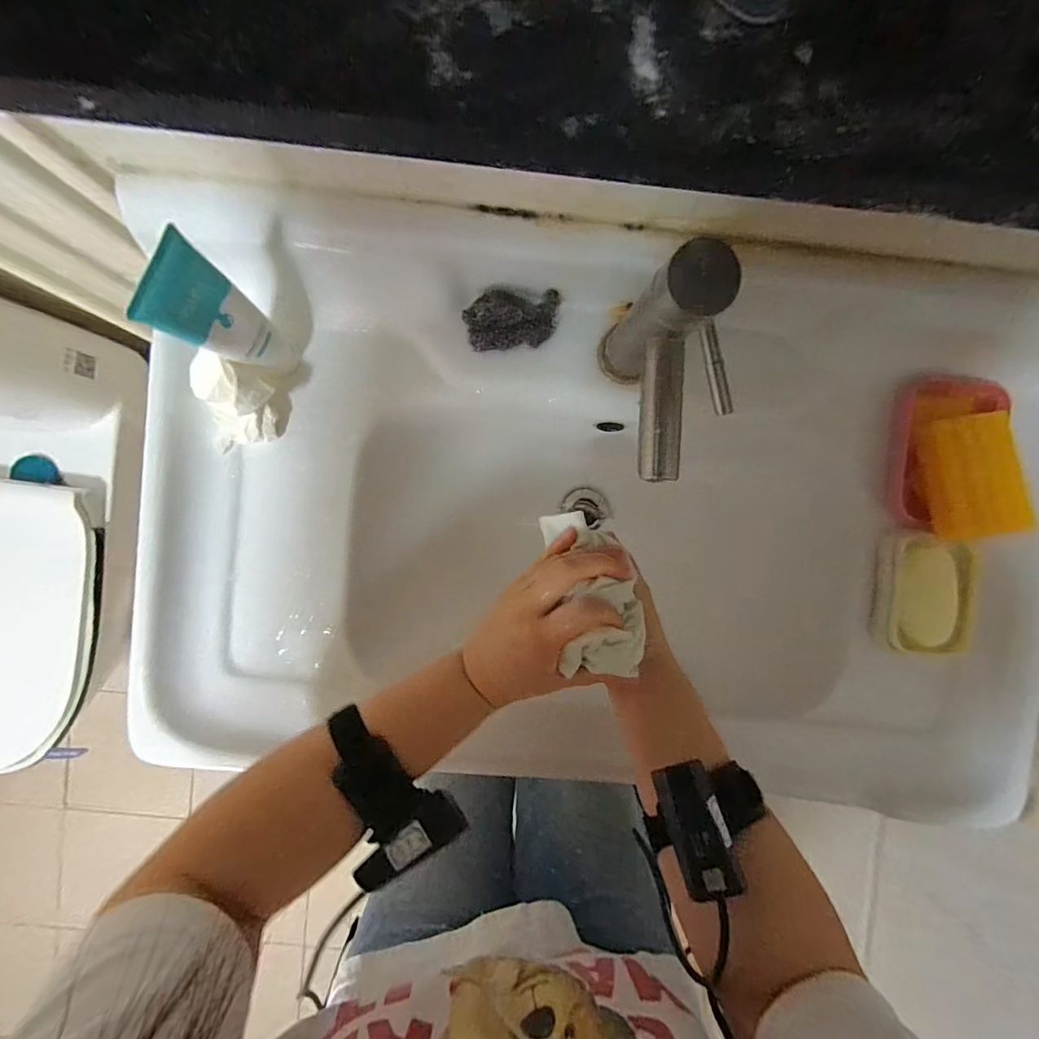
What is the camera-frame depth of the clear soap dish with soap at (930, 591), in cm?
45.4
